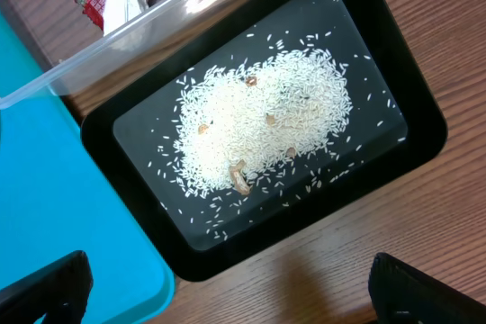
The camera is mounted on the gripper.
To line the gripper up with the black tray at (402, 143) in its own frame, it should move 0.166 metres to the right and 0.030 metres down.
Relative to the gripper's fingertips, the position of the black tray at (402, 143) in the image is higher.
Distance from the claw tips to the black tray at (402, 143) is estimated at 0.254 metres.
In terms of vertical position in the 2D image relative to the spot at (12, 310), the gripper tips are further up.
